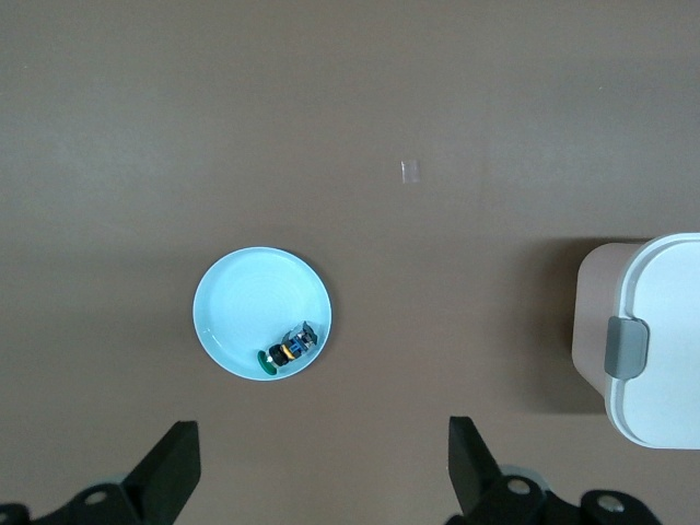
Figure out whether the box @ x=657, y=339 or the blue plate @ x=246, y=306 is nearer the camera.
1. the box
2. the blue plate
1
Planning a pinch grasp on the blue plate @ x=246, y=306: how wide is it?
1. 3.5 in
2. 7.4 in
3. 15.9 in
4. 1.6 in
2
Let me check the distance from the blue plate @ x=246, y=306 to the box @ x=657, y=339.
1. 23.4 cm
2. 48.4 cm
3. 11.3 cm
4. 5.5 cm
2
